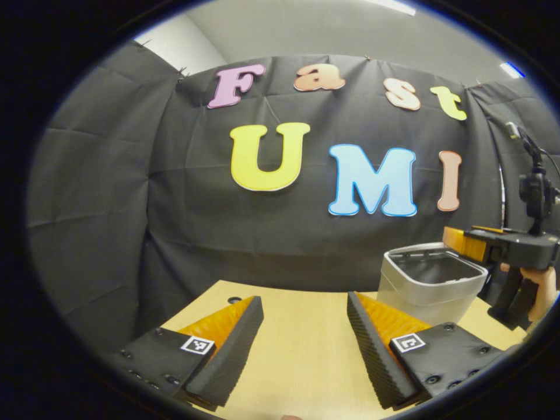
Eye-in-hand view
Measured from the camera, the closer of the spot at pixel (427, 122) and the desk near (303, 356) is the desk near (303, 356).
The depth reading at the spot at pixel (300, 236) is 75 cm.
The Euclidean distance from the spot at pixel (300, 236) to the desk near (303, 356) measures 52 cm.
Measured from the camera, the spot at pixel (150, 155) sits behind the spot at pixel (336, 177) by 13 cm.
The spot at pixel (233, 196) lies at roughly 79 cm from the camera.
